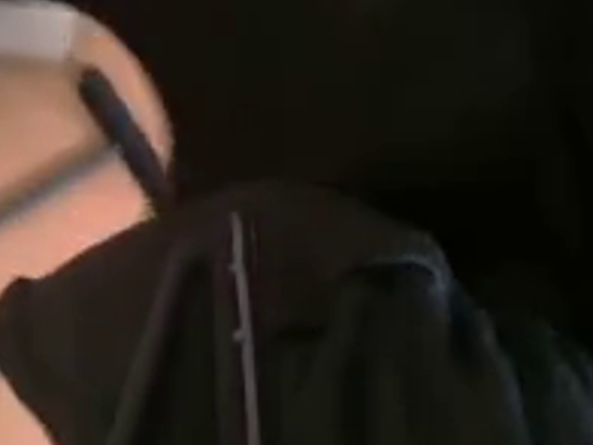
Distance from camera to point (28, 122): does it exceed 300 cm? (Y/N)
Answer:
N
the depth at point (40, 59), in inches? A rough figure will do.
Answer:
I'd estimate 54 in.
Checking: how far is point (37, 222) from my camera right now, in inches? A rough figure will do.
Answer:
52 in or so.
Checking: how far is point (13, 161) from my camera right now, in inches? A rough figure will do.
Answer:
I'd estimate 53 in.
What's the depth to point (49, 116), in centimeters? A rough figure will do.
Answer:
Roughly 137 cm.
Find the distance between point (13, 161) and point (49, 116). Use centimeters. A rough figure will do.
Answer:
8 cm
